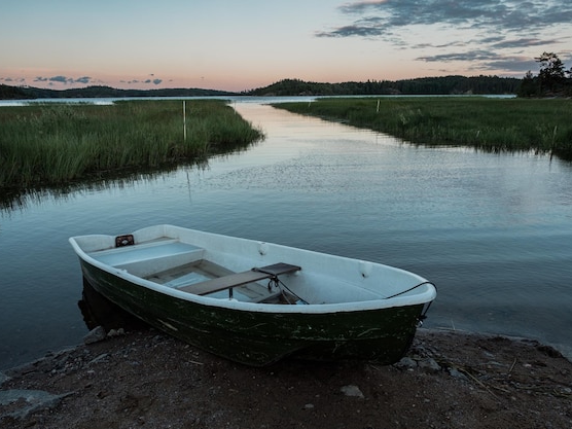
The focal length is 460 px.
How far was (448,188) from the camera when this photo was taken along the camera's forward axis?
13813 mm

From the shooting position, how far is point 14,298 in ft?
22.4

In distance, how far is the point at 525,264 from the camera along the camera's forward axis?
25.1 feet

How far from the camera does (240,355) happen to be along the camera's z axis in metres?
4.43

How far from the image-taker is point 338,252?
8521 millimetres

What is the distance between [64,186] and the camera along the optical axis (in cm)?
1439

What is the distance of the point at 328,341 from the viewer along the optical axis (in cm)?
382

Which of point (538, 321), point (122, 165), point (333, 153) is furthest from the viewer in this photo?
point (333, 153)

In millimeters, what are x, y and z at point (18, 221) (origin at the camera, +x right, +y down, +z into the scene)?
(-6346, 170, 10979)

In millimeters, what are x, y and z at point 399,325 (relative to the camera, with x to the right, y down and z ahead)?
(939, 917, 3792)

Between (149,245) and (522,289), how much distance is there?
5621mm

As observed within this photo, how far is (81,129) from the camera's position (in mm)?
18594

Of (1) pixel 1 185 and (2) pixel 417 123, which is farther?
(2) pixel 417 123

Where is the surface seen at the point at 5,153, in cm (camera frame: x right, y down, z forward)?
(-861, -186, 1424)

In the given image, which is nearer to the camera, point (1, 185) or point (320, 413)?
point (320, 413)

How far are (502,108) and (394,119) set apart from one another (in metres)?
10.5

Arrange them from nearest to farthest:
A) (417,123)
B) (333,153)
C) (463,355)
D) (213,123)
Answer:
(463,355) < (333,153) < (213,123) < (417,123)

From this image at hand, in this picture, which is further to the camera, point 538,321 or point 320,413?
point 538,321

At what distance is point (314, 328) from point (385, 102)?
55829 mm

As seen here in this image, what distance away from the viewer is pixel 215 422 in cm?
376

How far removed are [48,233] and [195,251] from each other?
513cm

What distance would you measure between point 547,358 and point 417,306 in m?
2.10

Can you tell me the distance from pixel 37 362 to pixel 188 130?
17654mm
